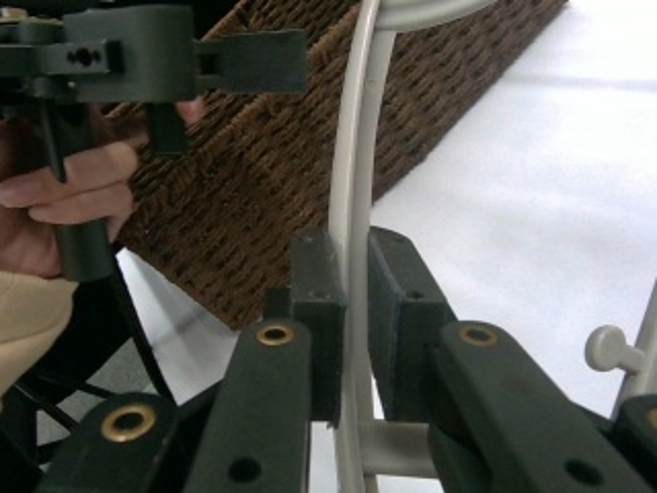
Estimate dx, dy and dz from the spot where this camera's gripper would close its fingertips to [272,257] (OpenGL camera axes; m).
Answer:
(-0.042, -0.001, -0.193)

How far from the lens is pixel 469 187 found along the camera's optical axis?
30.0 centimetres

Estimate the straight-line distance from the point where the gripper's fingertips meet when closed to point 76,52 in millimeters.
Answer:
98

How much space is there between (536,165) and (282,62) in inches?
7.28

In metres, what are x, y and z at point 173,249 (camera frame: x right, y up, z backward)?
(-0.095, -0.002, -0.267)

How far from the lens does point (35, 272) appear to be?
0.743 ft

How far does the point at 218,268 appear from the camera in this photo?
11.37 inches

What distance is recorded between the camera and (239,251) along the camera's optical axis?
0.292 metres

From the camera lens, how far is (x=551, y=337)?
218 millimetres

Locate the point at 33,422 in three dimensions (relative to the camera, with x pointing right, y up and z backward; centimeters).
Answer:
(-57.8, -34.4, -83.9)

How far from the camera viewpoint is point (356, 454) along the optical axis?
8.9 cm

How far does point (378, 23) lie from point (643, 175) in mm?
213

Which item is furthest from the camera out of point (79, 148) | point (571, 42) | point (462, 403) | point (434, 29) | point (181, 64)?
point (571, 42)

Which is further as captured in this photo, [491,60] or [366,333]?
[491,60]

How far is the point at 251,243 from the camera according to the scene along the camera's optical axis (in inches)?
11.66

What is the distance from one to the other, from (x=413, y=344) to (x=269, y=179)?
22.0 cm

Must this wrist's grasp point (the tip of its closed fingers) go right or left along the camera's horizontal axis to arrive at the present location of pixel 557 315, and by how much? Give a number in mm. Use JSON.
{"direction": "right", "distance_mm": 108}

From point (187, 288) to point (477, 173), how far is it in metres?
0.206

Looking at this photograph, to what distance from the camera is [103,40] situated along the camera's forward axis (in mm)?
120

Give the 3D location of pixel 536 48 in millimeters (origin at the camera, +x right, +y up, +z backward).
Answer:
(161, 154, -352)

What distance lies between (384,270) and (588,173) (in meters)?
0.230

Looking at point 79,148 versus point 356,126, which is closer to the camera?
point 356,126

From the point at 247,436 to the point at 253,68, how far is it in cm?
16.4

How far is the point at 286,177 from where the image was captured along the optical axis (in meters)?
0.291

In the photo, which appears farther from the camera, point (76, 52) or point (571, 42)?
point (571, 42)

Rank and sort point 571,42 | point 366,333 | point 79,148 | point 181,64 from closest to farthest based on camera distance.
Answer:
1. point 366,333
2. point 181,64
3. point 79,148
4. point 571,42

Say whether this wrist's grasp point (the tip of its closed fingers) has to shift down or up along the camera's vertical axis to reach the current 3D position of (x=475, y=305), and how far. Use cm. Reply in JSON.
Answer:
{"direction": "down", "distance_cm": 2.5}
